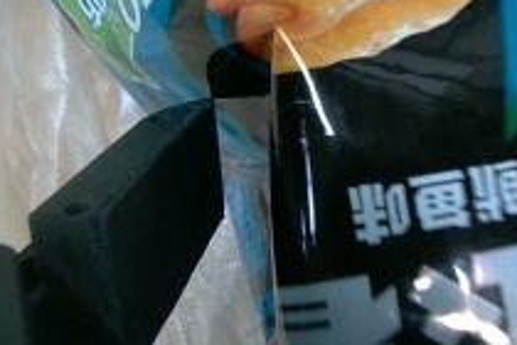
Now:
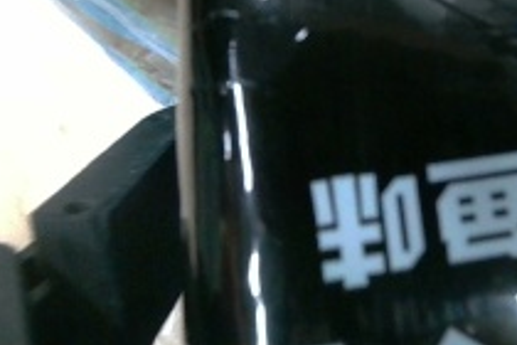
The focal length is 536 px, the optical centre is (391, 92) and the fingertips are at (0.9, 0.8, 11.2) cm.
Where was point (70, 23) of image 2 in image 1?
[140, 110]
